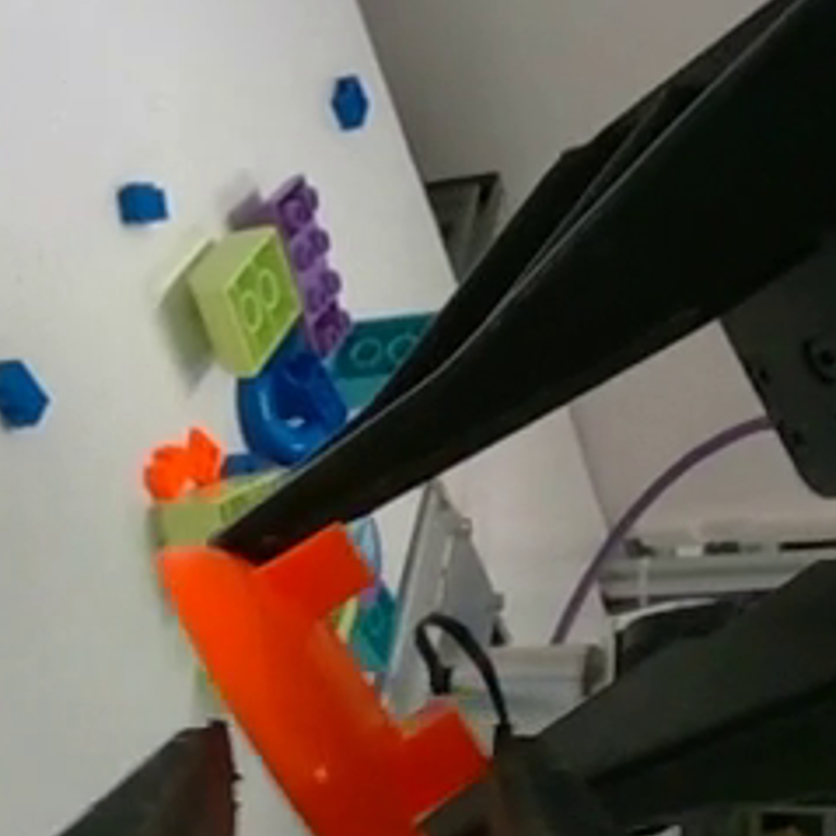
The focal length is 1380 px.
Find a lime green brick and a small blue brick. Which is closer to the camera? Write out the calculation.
Lime green brick: pixel (243, 281), depth ≈ 44.7 cm
Small blue brick: pixel (19, 397), depth ≈ 35.5 cm
Compare the depths: 35.5 < 44.7
Answer: small blue brick
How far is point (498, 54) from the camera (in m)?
0.690
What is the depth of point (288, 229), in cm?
48.4
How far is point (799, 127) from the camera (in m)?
0.126
